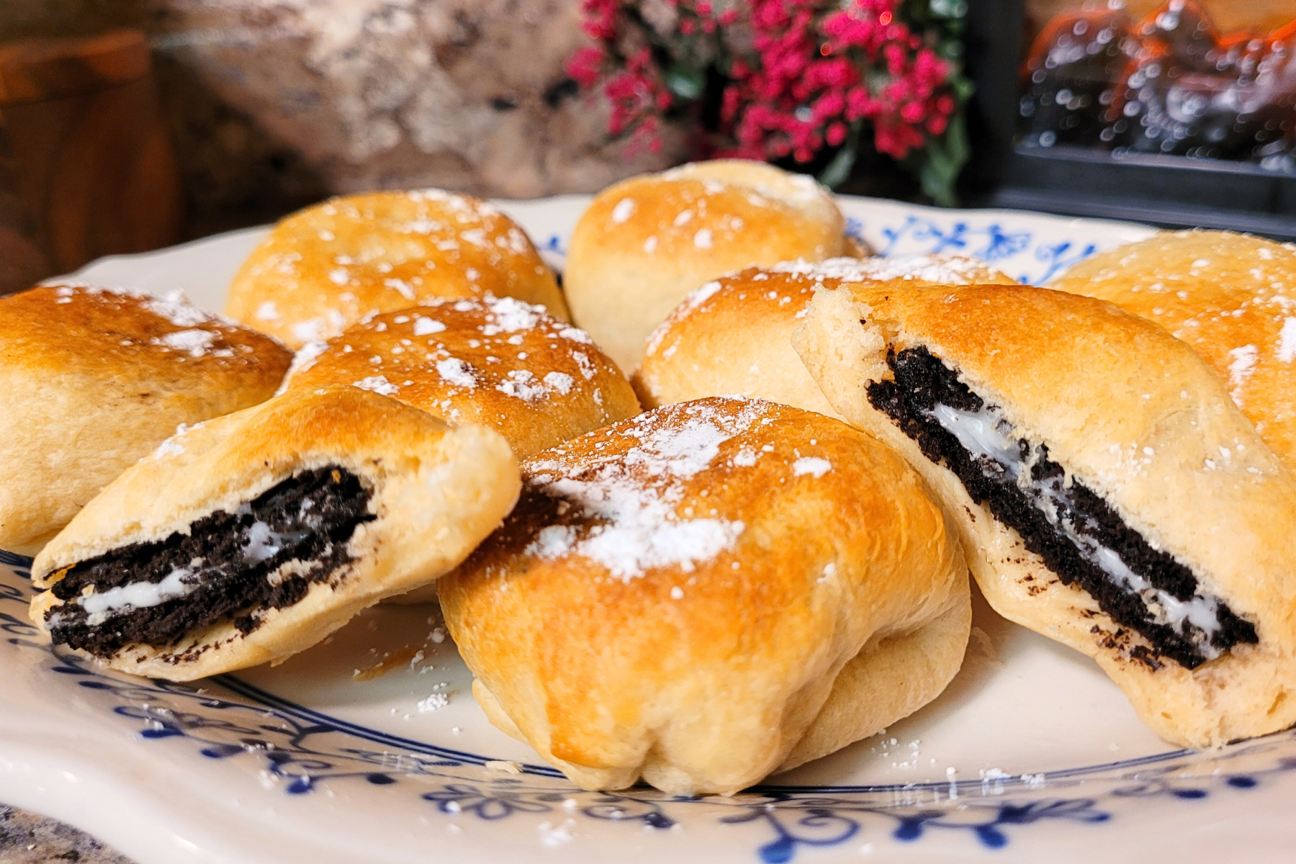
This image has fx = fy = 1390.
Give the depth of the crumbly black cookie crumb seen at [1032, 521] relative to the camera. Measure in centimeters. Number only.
15.3
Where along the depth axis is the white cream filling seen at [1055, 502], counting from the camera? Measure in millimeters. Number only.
150
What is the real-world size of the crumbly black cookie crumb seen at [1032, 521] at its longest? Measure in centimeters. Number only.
4.9
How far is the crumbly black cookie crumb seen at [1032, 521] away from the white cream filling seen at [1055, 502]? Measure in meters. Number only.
0.004
